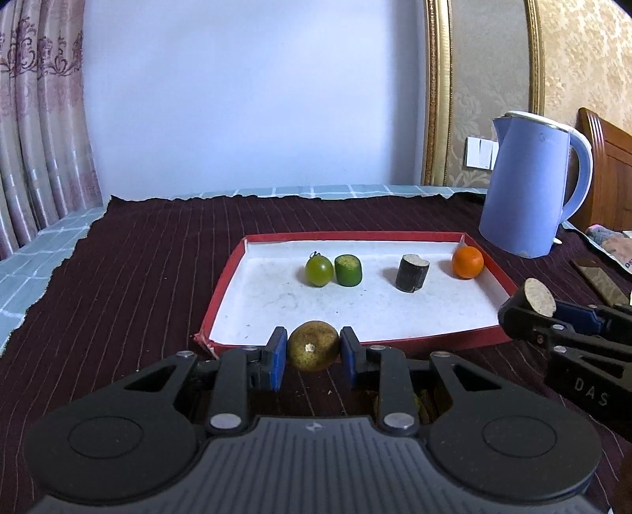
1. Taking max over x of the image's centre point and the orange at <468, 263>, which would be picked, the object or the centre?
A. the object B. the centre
A
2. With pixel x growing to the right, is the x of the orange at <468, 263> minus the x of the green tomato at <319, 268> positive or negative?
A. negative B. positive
B
